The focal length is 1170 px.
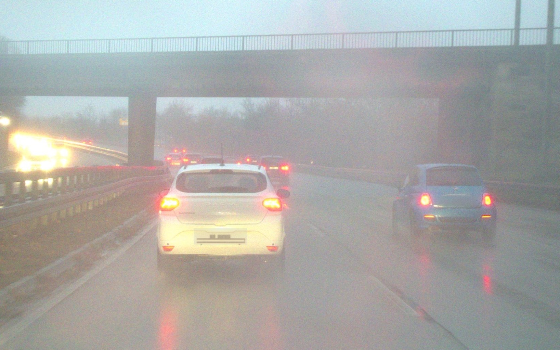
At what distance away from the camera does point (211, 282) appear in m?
14.5

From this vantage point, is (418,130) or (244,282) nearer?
(244,282)

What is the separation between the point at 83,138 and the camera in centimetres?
1258

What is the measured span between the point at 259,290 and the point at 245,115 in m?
2.17

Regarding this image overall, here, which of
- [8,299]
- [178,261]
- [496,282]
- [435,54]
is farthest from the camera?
[435,54]

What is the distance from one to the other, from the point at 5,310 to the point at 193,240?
2.95 meters

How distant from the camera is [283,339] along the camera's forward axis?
14.5 metres

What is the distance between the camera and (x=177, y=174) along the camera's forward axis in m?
14.5

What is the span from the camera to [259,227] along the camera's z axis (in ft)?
47.7

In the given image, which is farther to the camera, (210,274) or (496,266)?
(496,266)

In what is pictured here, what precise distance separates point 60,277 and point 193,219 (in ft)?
8.05

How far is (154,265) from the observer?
14.5m

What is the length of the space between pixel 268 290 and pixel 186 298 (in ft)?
3.31

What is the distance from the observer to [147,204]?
14.5 meters

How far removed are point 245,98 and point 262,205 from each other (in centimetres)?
133

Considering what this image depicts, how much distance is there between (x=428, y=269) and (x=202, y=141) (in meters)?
7.92

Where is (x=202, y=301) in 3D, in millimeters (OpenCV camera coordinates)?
(-962, 1548, 14455)

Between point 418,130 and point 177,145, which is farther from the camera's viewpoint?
point 418,130

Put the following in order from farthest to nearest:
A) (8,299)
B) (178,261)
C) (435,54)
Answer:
(435,54), (178,261), (8,299)

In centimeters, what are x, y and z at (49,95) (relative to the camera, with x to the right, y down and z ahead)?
(-246, -84, 1253)

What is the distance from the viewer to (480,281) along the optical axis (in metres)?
21.2

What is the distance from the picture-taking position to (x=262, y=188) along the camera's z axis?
14.7 metres

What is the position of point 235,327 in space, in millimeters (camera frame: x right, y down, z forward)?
(-551, 1868, 14457)
